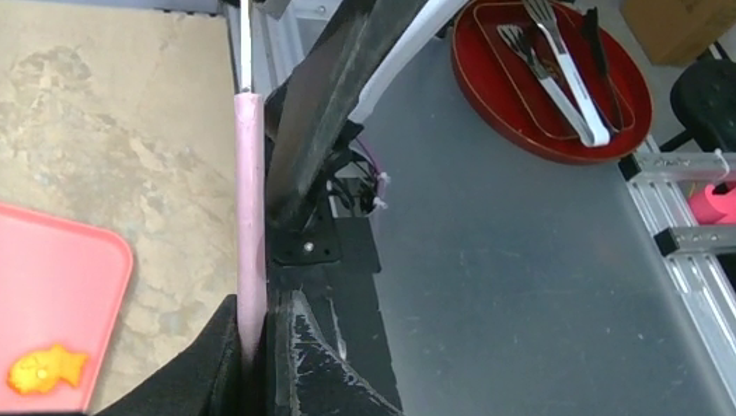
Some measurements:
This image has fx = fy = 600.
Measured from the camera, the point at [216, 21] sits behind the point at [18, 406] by 290 mm.
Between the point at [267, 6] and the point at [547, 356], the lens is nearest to the point at [267, 6].
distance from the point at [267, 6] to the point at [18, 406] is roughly 425 mm
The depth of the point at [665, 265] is 785 mm.
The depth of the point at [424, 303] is 633 mm.
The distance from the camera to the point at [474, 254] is 689 mm.
